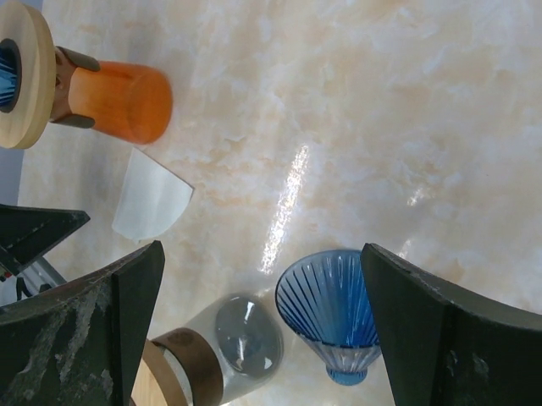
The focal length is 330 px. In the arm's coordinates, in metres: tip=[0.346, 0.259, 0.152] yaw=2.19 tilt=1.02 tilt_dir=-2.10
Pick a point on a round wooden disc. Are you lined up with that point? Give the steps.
Round wooden disc: at (23, 24)
Where the gripper would land if it went straight down: (358, 234)
Offset right in the image: about -0.217 m
Offset up in the image: about 0.162 m
Image right, in the arm's axes = (cos(yaw), sin(yaw)) = (cos(2.19), sin(2.19)) = (-0.580, 0.814)
Image up, in the arm's axes = (-sin(yaw), cos(yaw)) = (-0.814, -0.580)
Move = offset right * image right + offset up * image up = -0.217 * (-0.580, 0.814) + 0.162 * (-0.814, -0.580) = (-0.006, -0.271) m
Goal = tip + move = (0.346, 0.259) + (-0.006, -0.271) = (0.340, -0.012) m
Distance to move = sqrt((-0.006)^2 + (-0.271)^2) = 0.271 m
Lined up (within 0.02 m)? 0.271 >= 0.02, so no
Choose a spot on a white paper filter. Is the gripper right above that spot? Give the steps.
White paper filter: at (155, 198)
Where the gripper would land if it went straight down: (358, 234)
Offset right in the image: about -0.246 m
Offset up in the image: about 0.033 m
Image right, in the arm's axes = (cos(yaw), sin(yaw)) = (cos(2.19), sin(2.19)) = (-0.580, 0.814)
Image up, in the arm's axes = (-sin(yaw), cos(yaw)) = (-0.814, -0.580)
Move = offset right * image right + offset up * image up = -0.246 * (-0.580, 0.814) + 0.033 * (-0.814, -0.580) = (0.116, -0.219) m
Goal = tip + move = (0.346, 0.259) + (0.116, -0.219) = (0.462, 0.040) m
Distance to move = sqrt(0.116^2 + (-0.219)^2) = 0.248 m
Lined up (within 0.02 m)? 0.248 >= 0.02, so no
